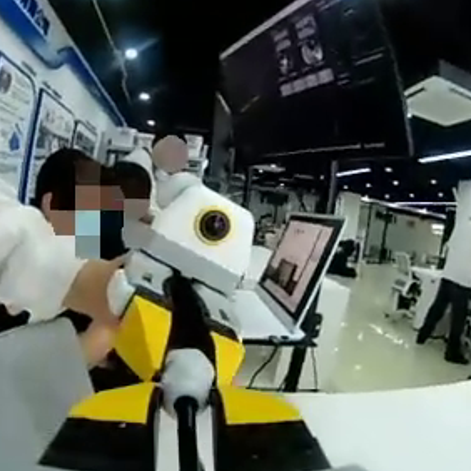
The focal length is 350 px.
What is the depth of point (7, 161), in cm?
223.6
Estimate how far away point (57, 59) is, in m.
2.605
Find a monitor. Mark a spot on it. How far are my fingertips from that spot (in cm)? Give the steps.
Where the fingertips would meet: at (200, 390), depth ≈ 12.5 cm
Monitor: at (294, 271), depth ≈ 75.3 cm
Forward = object depth - fingertip depth = 75.3 - 12.5 = 62.8 cm
Right of the fingertips ≈ 22.8 cm
Down from the fingertips ≈ 3.0 cm
Total distance = √(forward² + right² + down²) = √(62.8² + 22.8² + 3.0²) = 66.9 cm
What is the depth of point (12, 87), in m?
2.114
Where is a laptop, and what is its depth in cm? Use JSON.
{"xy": [271, 311], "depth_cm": 77.5}
